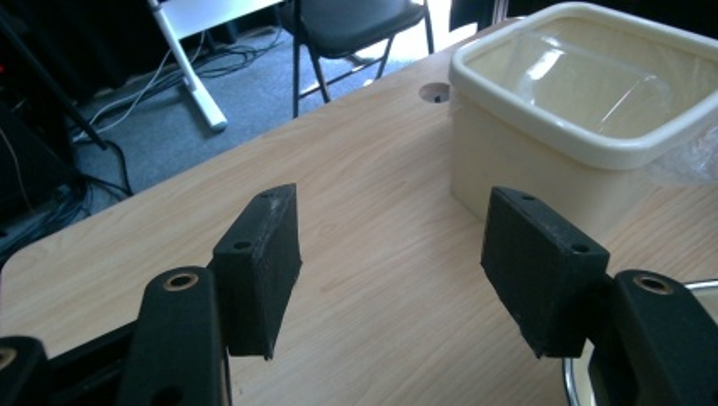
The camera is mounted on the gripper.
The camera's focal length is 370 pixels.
What's the distance between the surface at <464, 237> and the surface at <544, 148> in cm?
=> 13.1 centimetres
For this photo, is the surface at <122, 78> or the surface at <38, 75> closer to the camera?
=> the surface at <38, 75>
does the surface at <520, 120> sit further than 33 centimetres away from the lens
=> no
Give me the range from the camera to the surface at <71, 19>. (Unit: cm)
=> 156.3 centimetres
